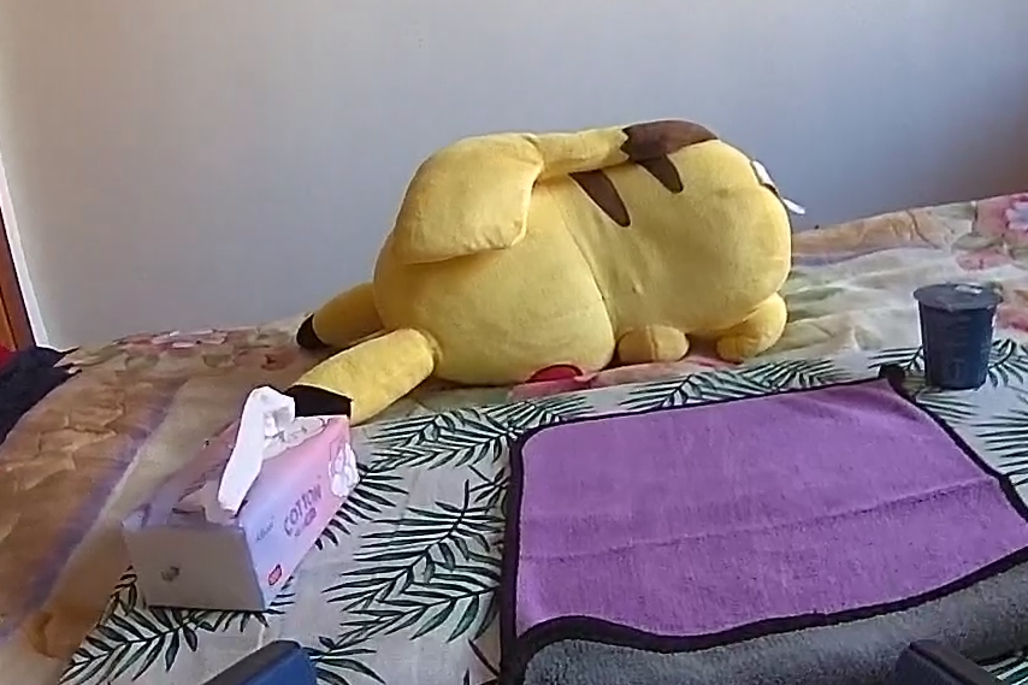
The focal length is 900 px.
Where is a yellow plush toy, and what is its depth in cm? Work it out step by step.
Pixel: (585, 251)
Edge pixels: (518, 134), (555, 366)
Apparent span = √((555 − 518)² + (366 − 134)²) = 235 px
True span ≈ 21.3 cm
Distance from the camera = focal length × true span ÷ apparent span = 900 × 21.3 ÷ 235 = 81.6 cm
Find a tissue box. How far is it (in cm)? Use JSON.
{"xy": [190, 561], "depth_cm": 44.8}
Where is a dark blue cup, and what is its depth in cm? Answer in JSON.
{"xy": [959, 311], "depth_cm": 60.3}
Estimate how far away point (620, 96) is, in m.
1.685
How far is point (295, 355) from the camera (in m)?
0.931
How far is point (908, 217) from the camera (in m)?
1.084
